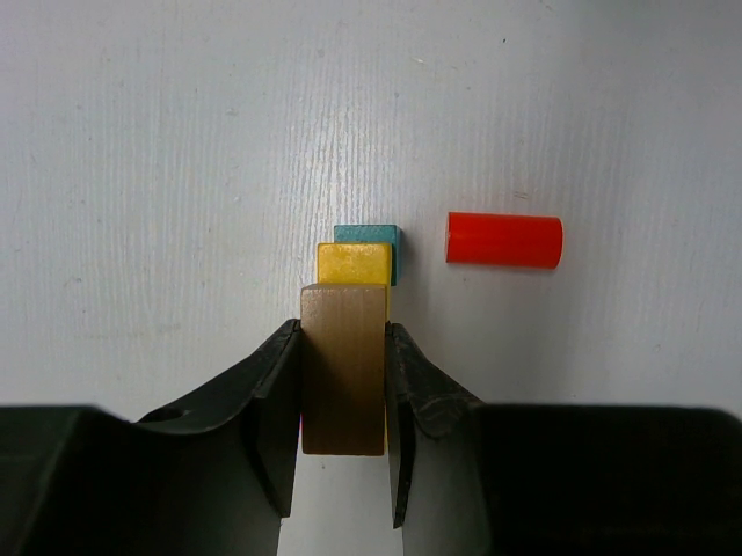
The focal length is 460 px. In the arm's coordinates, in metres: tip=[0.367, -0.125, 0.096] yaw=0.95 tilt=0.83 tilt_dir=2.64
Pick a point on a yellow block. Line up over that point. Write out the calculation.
Yellow block: at (354, 263)
Spot straight below the gripper: (345, 333)
Gap right in the image ~ 0.001 m
Gap up in the image ~ 0.022 m
Image right, in the arm's axes = (cos(yaw), sin(yaw)) = (cos(0.95), sin(0.95)) = (0.582, 0.813)
Image up, in the arm's axes = (-sin(yaw), cos(yaw)) = (-0.813, 0.582)
Move = gap right * image right + gap up * image up = 0.001 * (0.582, 0.813) + 0.022 * (-0.813, 0.582) = (-0.017, 0.014) m
Goal = tip + move = (0.367, -0.125) + (-0.017, 0.014) = (0.350, -0.111) m
Length of the move = sqrt((-0.017)**2 + 0.014**2) = 0.022 m
Lined up before the move (within 0.02 m)? 0.022 >= 0.02, so no
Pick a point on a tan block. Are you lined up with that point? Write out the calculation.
Tan block: at (344, 388)
Spot straight below the gripper: (345, 333)
Gap right in the image ~ 0.003 m
Gap up in the image ~ -0.014 m
Image right, in the arm's axes = (cos(yaw), sin(yaw)) = (cos(0.95), sin(0.95)) = (0.582, 0.813)
Image up, in the arm's axes = (-sin(yaw), cos(yaw)) = (-0.813, 0.582)
Move = gap right * image right + gap up * image up = 0.003 * (0.582, 0.813) + (-0.014) * (-0.813, 0.582) = (0.013, -0.006) m
Goal = tip + move = (0.367, -0.125) + (0.013, -0.006) = (0.380, -0.131) m
Length of the move = sqrt(0.013**2 + (-0.006)**2) = 0.014 m
Lined up (within 0.02 m)? 0.014 < 0.02, so yes
